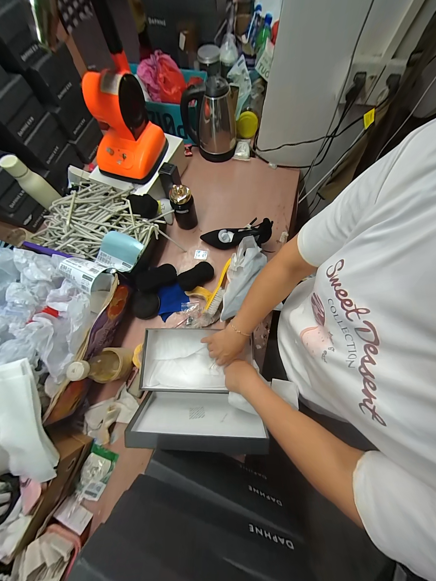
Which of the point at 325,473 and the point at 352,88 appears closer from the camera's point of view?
the point at 325,473

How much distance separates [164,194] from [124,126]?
0.216m

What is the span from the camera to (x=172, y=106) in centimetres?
71.5

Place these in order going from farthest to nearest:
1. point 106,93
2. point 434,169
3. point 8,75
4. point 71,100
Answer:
1. point 71,100
2. point 8,75
3. point 106,93
4. point 434,169

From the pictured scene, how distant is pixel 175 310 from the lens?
636 millimetres

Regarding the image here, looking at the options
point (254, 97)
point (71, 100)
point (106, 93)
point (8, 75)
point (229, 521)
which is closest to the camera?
point (229, 521)

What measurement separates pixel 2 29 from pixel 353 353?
1.042 m

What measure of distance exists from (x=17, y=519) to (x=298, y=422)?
2.060 feet

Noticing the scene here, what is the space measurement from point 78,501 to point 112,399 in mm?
235

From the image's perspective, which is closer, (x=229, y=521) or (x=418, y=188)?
(x=418, y=188)

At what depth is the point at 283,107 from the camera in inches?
29.65

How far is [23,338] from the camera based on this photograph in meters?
0.433

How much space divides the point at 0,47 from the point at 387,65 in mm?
1027

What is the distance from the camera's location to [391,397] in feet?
0.612

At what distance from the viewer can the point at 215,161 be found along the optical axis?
2.714 ft

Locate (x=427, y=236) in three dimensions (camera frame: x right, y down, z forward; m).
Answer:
(0.185, -0.048, 0.170)

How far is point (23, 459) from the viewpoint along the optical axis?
41.2cm

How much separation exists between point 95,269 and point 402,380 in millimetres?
587

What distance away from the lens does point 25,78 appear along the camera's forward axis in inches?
22.00

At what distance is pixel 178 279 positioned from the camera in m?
0.630

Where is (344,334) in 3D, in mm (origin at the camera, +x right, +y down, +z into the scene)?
(161, 56, 245)

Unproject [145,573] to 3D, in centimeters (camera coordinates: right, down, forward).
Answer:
(-7.4, 28.9, 19.7)

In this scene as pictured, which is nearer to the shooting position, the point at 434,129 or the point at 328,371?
the point at 434,129
